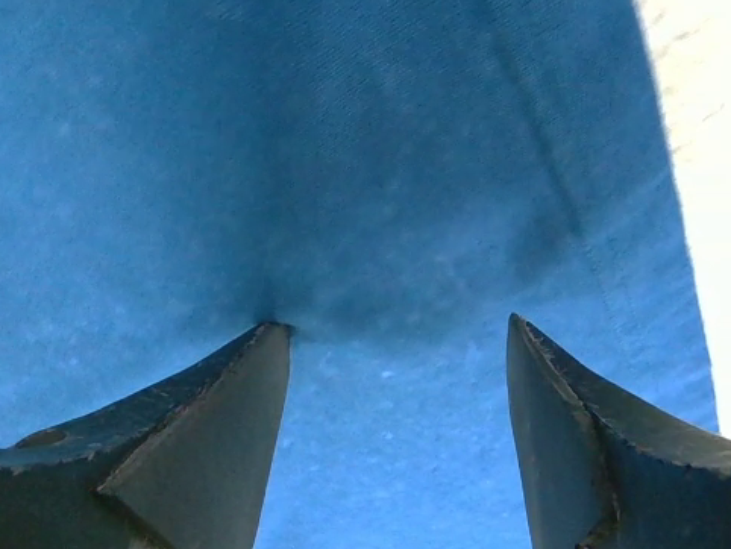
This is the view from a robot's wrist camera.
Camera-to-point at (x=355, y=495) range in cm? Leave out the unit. 21.4
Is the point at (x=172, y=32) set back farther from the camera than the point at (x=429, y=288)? no
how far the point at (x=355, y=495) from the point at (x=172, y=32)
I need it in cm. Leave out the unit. 16.6
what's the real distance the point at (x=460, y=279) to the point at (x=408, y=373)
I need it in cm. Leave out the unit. 3.7
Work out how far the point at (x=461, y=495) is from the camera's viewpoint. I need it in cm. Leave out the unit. 22.6
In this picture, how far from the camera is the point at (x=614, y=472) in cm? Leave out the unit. 6.4
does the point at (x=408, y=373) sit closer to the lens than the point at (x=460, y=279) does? no
